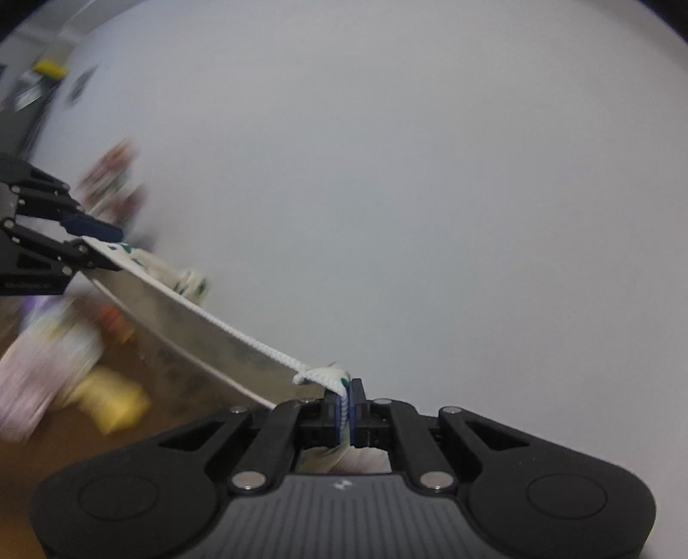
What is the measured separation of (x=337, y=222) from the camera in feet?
2.541

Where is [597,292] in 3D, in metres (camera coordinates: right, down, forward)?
(0.602, -0.040, 0.601)

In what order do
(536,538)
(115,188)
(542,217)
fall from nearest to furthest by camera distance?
(536,538), (542,217), (115,188)

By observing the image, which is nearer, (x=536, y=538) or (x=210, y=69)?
(x=536, y=538)

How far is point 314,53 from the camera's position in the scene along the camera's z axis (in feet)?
2.466

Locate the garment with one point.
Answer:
[241, 340]

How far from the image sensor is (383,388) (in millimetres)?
762

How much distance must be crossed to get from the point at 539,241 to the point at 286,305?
653 millimetres

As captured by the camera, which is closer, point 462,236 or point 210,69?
point 462,236

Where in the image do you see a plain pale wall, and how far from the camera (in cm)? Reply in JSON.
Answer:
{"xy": [430, 172], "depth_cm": 70.2}

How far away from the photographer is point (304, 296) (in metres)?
0.811

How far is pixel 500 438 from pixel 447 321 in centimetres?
67.0

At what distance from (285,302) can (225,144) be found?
54.5 centimetres

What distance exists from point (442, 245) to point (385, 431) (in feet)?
2.221

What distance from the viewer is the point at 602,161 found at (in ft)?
1.855

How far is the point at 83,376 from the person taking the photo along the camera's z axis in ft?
1.664

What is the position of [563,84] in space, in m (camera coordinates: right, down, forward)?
(0.601, -0.626, 0.566)

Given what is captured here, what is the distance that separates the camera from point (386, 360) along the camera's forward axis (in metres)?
0.758

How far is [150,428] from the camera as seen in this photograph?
52.4cm
